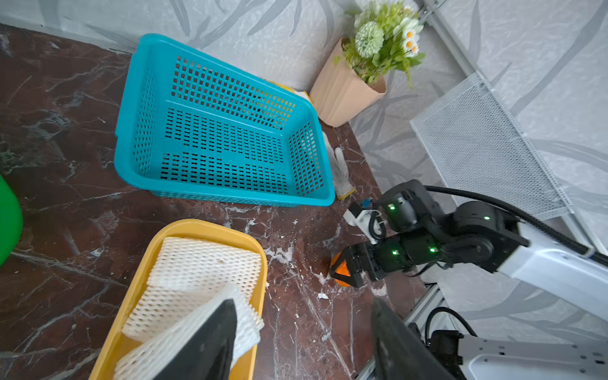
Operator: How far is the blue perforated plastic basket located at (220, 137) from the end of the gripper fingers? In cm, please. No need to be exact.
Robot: 44 cm
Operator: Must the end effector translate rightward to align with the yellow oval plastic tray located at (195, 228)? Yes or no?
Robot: No
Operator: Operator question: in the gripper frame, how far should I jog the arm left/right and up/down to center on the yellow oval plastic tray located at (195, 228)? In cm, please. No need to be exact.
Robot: 15 cm left, 10 cm down
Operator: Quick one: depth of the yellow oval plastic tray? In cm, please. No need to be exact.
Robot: 31 cm
